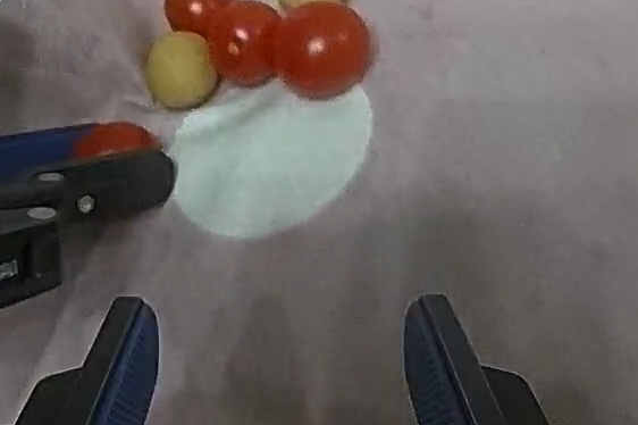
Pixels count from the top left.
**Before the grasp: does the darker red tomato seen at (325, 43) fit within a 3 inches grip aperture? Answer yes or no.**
Yes.

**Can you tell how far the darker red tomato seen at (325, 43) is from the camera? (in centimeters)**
21.6

